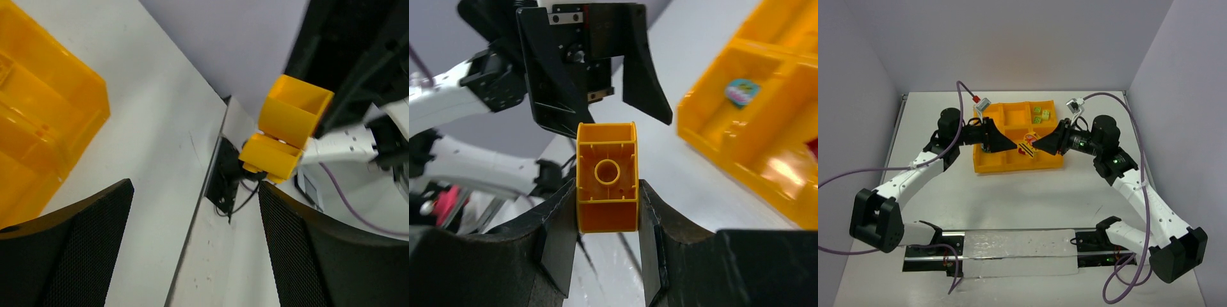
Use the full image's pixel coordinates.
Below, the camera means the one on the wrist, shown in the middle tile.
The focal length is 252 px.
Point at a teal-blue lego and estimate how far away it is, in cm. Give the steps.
Pixel: (742, 92)
Opposite edges: (731, 101), (750, 81)
Size in the image = √((750 - 731)² + (101 - 81)²) = 28 px
True size ≈ 4.3 cm
Depth = focal length · true size / size in the image = 252 · 4.3 / 28 = 38.7 cm
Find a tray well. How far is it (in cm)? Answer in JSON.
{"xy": [753, 129], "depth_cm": 35.9}
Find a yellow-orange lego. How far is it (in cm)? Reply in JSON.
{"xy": [607, 176], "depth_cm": 13.9}
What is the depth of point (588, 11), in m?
0.226
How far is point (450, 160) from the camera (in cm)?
44.7
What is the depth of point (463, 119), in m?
0.722
